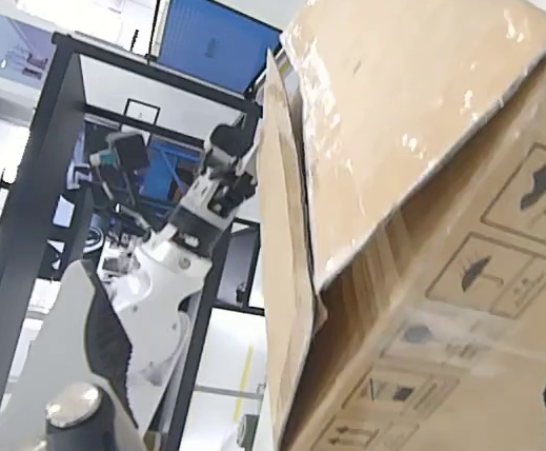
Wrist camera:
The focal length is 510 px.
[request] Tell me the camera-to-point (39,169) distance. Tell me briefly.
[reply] I'd say 916 mm.
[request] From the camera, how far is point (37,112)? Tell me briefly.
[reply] I'd say 913 mm.
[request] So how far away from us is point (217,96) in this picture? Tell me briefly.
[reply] About 1004 mm.
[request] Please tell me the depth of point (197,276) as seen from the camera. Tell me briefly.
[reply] I'd say 563 mm.
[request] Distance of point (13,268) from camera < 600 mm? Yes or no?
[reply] No
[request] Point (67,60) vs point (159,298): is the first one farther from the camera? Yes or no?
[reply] Yes
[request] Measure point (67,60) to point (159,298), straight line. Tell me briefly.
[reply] Approximately 550 mm.
